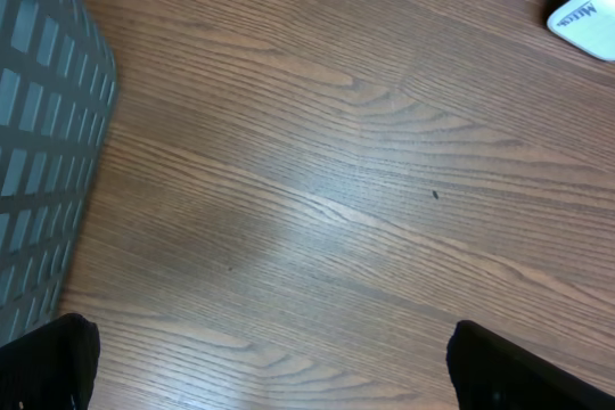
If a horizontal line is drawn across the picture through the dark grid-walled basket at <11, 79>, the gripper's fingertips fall below it.
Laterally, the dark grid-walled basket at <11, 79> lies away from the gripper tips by 12.6 cm to the left.
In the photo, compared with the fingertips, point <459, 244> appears higher.
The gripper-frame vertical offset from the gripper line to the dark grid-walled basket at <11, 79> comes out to 4.9 cm up.
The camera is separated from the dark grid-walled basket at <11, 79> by 18.0 cm.
